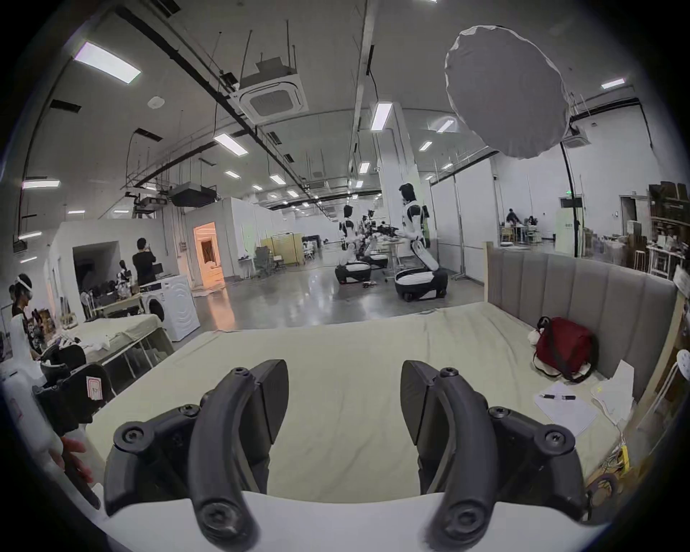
Compared with the surface at [507, 384], the surface at [484, 164] is farther from the lens by 5.2 feet.
Compared with the surface at [328, 411], the surface at [316, 131] is farther from the lens by 18.6 feet.
Compared with the surface at [167, 314], the surface at [301, 280] is farther from the lens by 10.5 feet.
The surface at [268, 299] has a depth from the camera of 12.7 feet.
The estimated distance from the surface at [328, 411] to the surface at [268, 299] is 11.9 feet.
